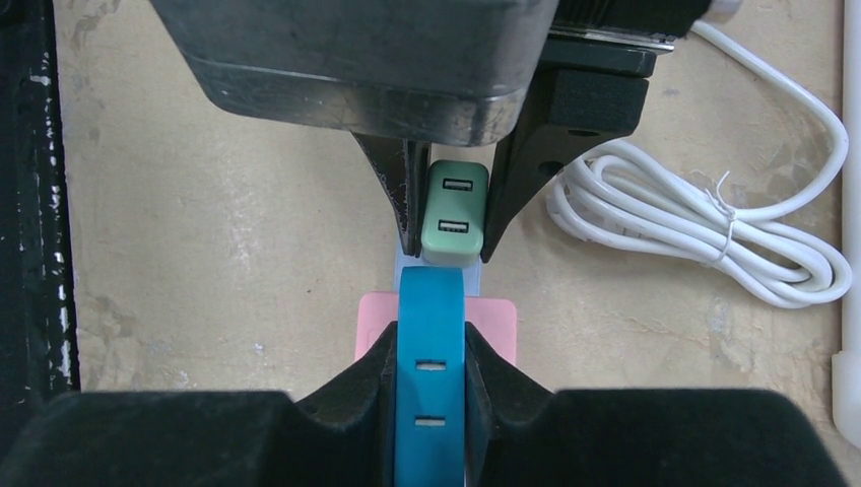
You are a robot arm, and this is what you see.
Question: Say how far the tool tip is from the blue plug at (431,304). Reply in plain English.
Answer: Around 4 cm to the blue plug at (431,304).

